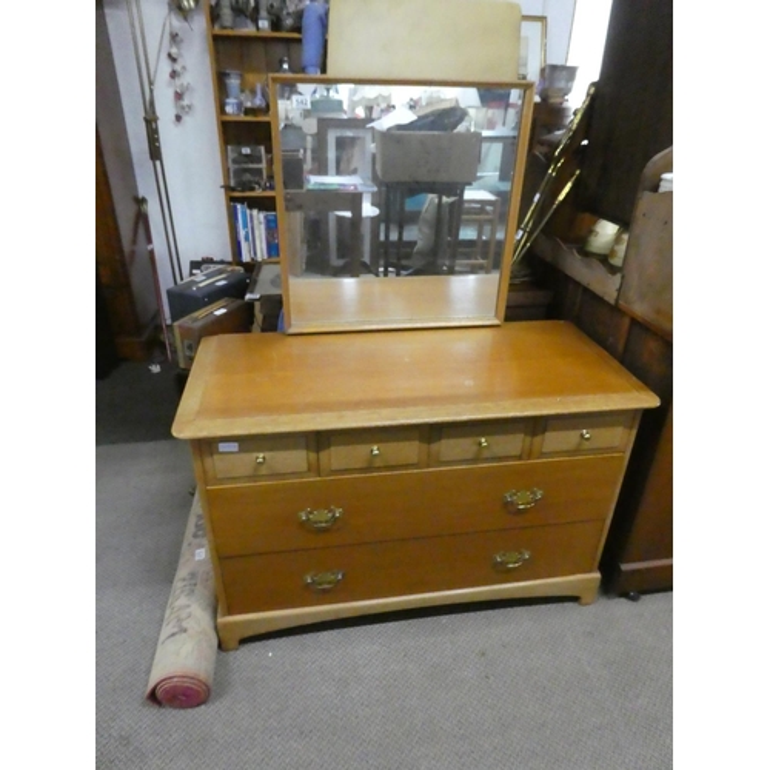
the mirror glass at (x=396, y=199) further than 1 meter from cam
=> Yep.
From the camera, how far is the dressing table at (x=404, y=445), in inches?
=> About 59.2 inches.
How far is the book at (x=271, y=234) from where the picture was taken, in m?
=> 2.949 meters, roughly.
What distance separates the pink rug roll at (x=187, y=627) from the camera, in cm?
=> Somewhere near 162.9 centimeters.
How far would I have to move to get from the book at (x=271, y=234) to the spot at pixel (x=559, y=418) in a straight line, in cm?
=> Approximately 181.8 centimeters.
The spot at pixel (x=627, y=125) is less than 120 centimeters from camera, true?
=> Nope.
